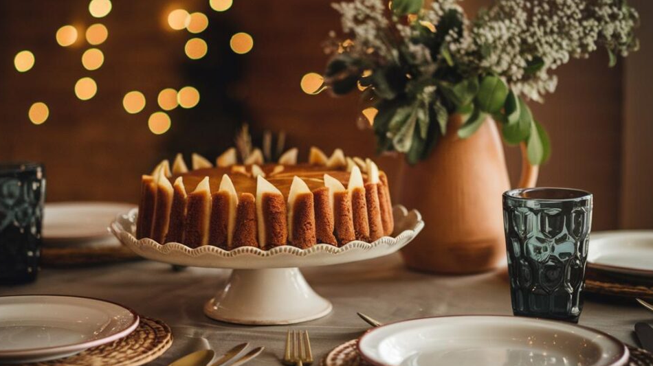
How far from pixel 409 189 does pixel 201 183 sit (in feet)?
1.64

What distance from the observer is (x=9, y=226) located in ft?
4.44

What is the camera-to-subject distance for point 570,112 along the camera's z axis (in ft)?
8.67

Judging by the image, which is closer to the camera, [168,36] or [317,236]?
[317,236]

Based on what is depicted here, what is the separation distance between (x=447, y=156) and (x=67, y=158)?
2593mm

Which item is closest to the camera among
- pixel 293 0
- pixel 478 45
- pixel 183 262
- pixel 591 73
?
pixel 183 262

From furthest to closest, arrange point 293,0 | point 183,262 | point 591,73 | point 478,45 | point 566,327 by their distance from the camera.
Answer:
point 293,0 > point 591,73 > point 478,45 > point 183,262 > point 566,327

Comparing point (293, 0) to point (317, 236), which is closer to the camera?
point (317, 236)

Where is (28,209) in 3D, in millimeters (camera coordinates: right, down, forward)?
(-529, 48, 1366)

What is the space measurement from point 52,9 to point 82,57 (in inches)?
10.3

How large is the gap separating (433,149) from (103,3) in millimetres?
2489

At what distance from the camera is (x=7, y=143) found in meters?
3.64

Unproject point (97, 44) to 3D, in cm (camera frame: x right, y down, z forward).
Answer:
(-105, -64, 354)

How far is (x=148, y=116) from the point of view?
139 inches

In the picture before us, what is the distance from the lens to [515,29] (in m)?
1.34

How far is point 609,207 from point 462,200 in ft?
4.60

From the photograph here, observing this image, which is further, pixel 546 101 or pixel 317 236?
pixel 546 101

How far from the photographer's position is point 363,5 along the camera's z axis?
144 centimetres

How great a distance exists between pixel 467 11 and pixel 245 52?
1062mm

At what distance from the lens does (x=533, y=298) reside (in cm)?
103

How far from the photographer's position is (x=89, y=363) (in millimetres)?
839

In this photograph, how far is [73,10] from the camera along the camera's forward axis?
3544 mm

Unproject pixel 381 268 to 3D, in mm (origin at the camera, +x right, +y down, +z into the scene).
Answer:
(106, 166, 1517)
